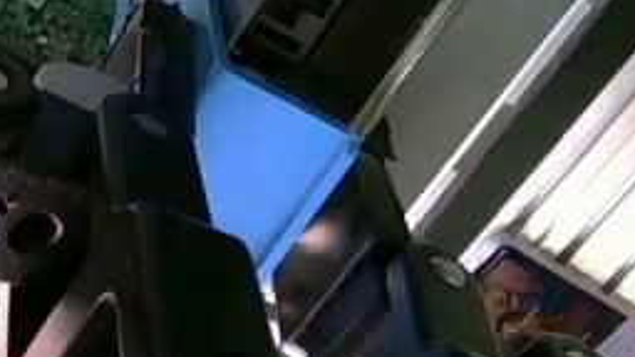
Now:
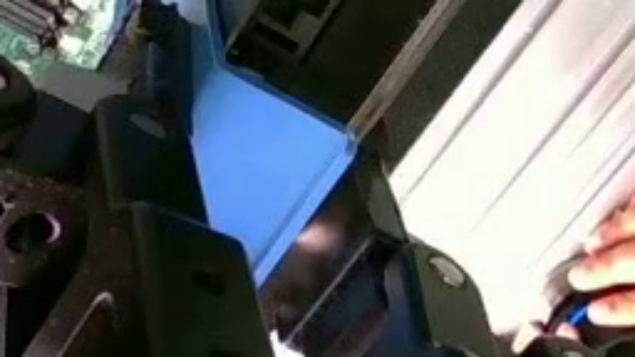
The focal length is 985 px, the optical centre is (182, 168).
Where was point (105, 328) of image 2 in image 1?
on the gripper
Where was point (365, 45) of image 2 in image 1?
moved
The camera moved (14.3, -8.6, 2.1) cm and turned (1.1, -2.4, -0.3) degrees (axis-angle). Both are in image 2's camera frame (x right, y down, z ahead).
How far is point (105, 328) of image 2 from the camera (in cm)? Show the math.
In image 1: it moves with the camera, so can't triangulate
Estimated depth: about 9.2 cm
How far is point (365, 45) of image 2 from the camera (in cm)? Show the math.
In image 1: it moved, so can't triangulate
Estimated depth: about 14.2 cm
